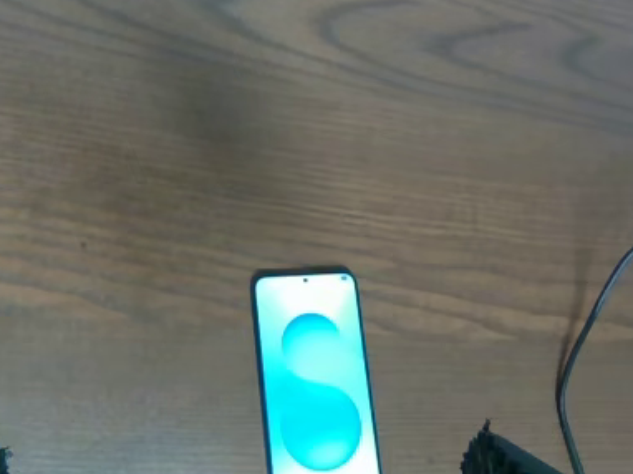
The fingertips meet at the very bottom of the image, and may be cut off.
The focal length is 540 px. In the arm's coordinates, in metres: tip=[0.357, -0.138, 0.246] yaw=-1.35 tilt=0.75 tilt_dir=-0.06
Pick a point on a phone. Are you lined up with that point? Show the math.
Phone: at (317, 400)
Where the gripper would land, going straight down: (134, 425)
Offset right in the picture ≈ 0.118 m
Offset up in the picture ≈ 0.017 m
Picture right, in the arm's axes = (cos(yaw), sin(yaw)) = (cos(-1.35), sin(-1.35)) = (0.219, -0.976)
Picture up, in the arm's axes = (-sin(yaw), cos(yaw)) = (0.976, 0.219)
Move = offset right · picture right + offset up · picture up = 0.118 · (0.219, -0.976) + 0.017 · (0.976, 0.219) = (0.042, -0.111) m
New position = tip + move = (0.357, -0.138) + (0.042, -0.111) = (0.399, -0.249) m
Length of the move = √(0.042² + (-0.111)²) = 0.119 m
Lined up (within 0.02 m)? 0.119 ≥ 0.02, so no
